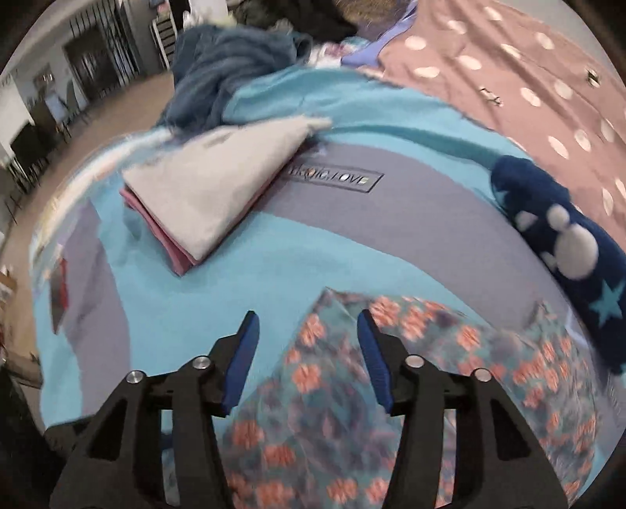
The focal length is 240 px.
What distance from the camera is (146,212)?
0.907 feet

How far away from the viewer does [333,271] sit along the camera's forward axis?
20.0 centimetres

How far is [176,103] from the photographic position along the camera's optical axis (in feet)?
1.488

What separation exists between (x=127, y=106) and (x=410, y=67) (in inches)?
121.78

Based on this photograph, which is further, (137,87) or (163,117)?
(137,87)

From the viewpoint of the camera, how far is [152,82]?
2.094 meters

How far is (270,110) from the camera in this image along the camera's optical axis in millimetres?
466

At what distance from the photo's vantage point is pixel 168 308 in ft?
0.799

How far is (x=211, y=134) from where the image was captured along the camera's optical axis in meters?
0.407

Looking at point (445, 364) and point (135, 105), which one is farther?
point (135, 105)

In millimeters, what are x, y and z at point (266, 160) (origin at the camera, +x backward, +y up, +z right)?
(-303, 127, -58)

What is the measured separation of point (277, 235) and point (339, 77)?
1.410ft

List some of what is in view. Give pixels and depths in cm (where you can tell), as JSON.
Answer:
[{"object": "bedcover", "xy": [273, 274], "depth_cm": 22.4}, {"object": "floral garment", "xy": [352, 391], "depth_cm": 13.6}, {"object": "mauve dotted cloth", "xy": [508, 78]}, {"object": "crumpled blue garment", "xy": [227, 66], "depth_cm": 40.8}]

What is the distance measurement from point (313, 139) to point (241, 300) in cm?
29.6

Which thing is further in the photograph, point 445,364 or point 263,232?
point 263,232

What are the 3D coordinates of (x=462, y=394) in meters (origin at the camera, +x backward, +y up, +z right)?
(-0.059, -0.047, 0.051)

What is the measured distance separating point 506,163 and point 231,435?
1.331ft

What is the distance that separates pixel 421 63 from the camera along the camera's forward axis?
0.462m
